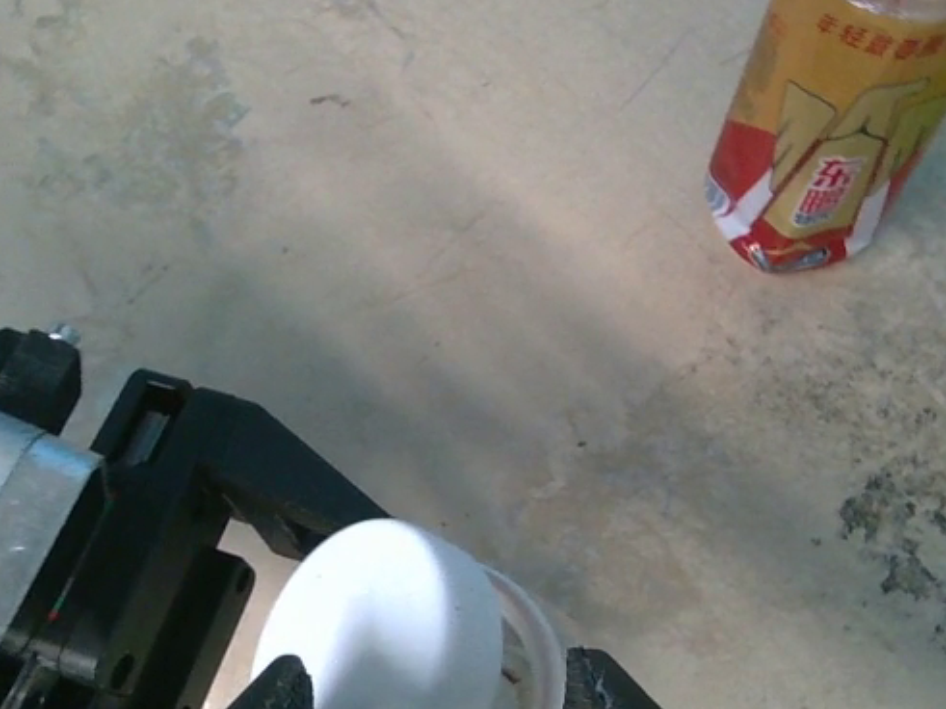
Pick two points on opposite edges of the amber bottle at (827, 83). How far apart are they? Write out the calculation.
Physical size ≈ 7.0 cm
Edges: (756, 39), (927, 144)
Size in the image = sqrt((927 - 756)^2 + (144 - 39)^2) = 201 px
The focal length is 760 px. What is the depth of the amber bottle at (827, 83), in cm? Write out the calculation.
Depth = focal length * physical size / size in the image = 760 * 7.0 / 201 = 26.5 cm
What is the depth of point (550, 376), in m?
0.337
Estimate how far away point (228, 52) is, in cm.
43.1
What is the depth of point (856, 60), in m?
0.229
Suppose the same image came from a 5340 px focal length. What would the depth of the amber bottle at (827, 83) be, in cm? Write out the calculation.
Depth = focal length * physical size / size in the image = 5340 * 7.0 / 201 = 186.0 cm
